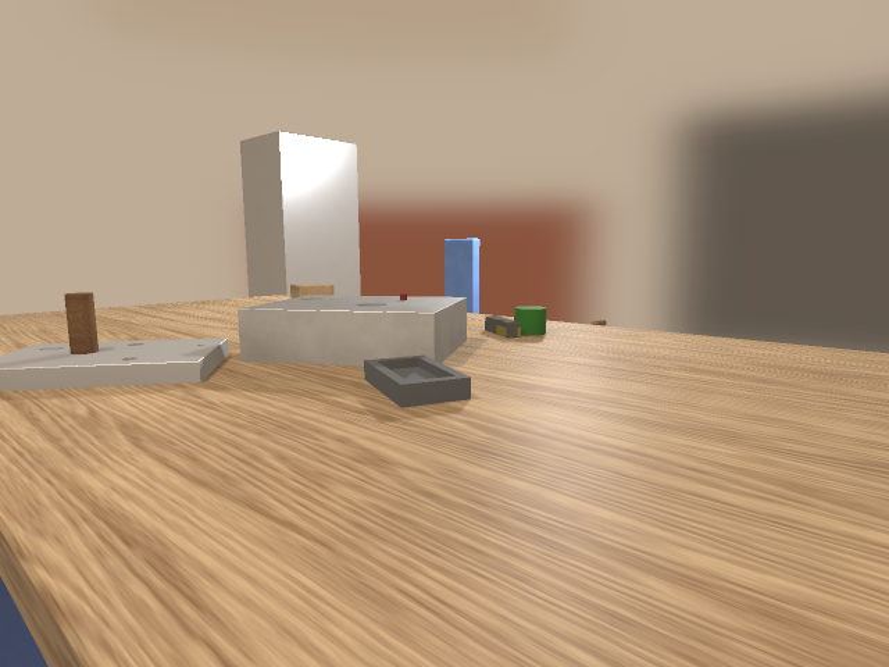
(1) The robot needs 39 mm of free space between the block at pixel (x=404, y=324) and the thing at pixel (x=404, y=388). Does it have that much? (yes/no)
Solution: No
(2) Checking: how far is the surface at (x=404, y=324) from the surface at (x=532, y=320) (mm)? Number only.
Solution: 232
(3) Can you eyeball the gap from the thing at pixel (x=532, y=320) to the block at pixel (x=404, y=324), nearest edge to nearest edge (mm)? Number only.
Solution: 77
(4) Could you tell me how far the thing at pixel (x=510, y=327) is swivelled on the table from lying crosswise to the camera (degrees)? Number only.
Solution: 72
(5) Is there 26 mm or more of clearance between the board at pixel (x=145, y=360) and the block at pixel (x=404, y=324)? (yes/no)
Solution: No
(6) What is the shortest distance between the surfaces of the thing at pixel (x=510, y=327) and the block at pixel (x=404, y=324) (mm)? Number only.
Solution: 52
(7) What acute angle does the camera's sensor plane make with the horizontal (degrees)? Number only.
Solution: 81
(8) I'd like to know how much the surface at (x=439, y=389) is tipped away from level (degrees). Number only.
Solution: 90
